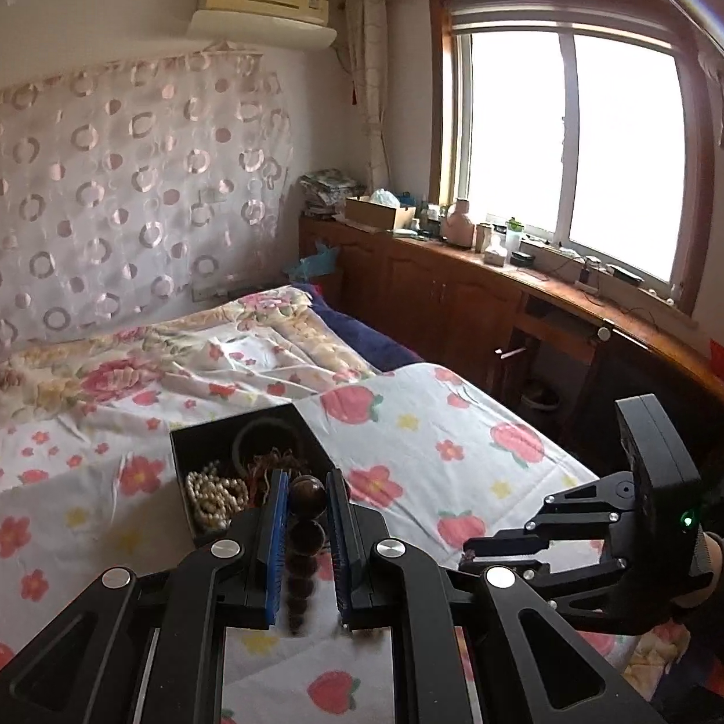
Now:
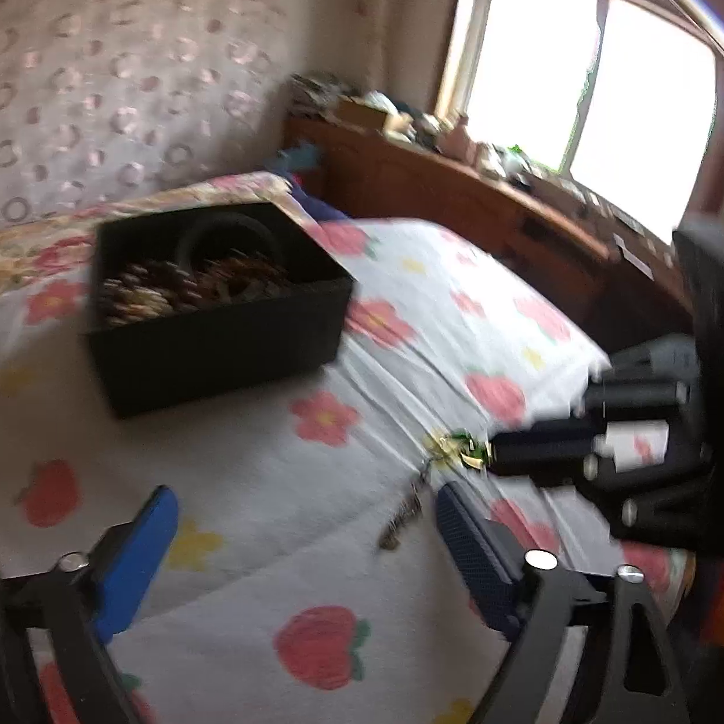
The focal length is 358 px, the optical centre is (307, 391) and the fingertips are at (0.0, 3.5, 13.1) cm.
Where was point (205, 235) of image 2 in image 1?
[249, 432]
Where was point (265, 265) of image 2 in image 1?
[293, 459]
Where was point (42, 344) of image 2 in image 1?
[141, 514]
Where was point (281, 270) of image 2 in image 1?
[304, 462]
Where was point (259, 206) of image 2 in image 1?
[285, 406]
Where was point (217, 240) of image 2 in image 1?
[257, 433]
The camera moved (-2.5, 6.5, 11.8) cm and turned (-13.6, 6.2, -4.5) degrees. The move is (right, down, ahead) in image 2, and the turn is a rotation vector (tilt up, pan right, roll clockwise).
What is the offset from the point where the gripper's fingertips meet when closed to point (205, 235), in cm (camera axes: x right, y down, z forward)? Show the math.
Same point in image 1: (249, 432)
Lens distortion: too large to triangulate
Depth ≈ 22.8 cm
Right of the camera ≈ -7.2 cm
Down from the camera ≈ -11.0 cm
From the fingertips = (right, down, depth) - fingertips = (-7.2, -11.0, 22.8) - (0.0, 3.5, 13.1) = (-7.2, -14.5, 9.7) cm
Between the fingers? no
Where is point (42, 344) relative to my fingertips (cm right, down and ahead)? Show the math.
Same point in image 1: (141, 514)
Lens distortion: too large to triangulate
Depth ≈ 18.7 cm
Right of the camera ≈ -17.5 cm
Down from the camera ≈ -3.1 cm
From the fingertips = (right, down, depth) - fingertips = (-17.5, -3.1, 18.7) - (0.0, 3.5, 13.1) = (-17.5, -6.6, 5.6) cm
Between the fingers? no
